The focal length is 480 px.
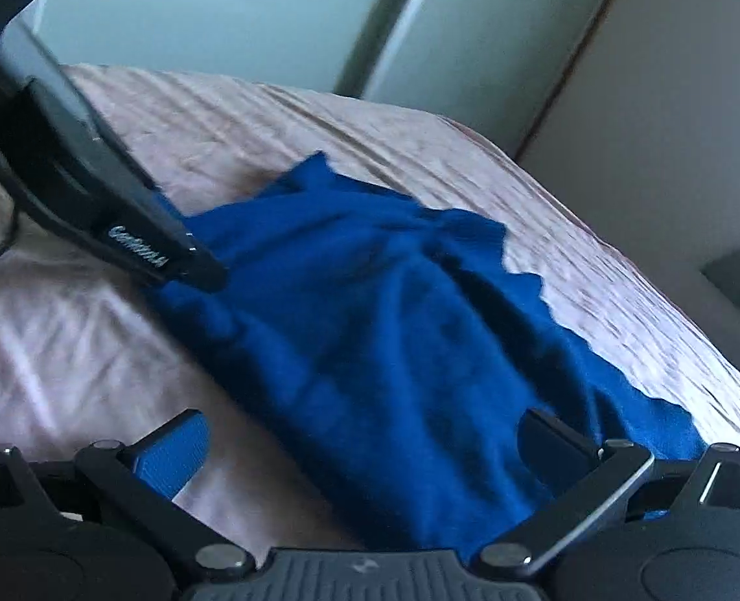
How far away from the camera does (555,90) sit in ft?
4.761

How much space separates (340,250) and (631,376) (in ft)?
0.930

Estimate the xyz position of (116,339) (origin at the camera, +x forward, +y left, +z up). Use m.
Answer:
(0.175, 0.102, -0.015)

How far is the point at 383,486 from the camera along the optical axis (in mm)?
154

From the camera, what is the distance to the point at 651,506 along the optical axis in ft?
0.267

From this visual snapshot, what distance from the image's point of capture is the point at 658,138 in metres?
1.251

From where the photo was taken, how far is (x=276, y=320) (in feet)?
0.695

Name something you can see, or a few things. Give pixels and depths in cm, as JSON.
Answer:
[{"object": "cream wardrobe door", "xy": [510, 8], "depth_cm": 106.1}]

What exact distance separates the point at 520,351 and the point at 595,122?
56.35 inches

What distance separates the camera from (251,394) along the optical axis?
0.174 metres

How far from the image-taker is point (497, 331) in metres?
0.281

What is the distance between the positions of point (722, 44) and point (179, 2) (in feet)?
4.838

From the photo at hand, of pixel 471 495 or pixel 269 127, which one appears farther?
pixel 269 127

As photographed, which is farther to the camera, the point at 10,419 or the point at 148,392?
the point at 148,392

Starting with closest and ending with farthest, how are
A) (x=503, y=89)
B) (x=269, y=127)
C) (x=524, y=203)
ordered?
(x=269, y=127)
(x=524, y=203)
(x=503, y=89)

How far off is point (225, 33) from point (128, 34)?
7.05 inches

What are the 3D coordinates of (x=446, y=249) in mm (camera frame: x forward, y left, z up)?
(325, -52, 35)

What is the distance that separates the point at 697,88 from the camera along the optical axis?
1125 millimetres
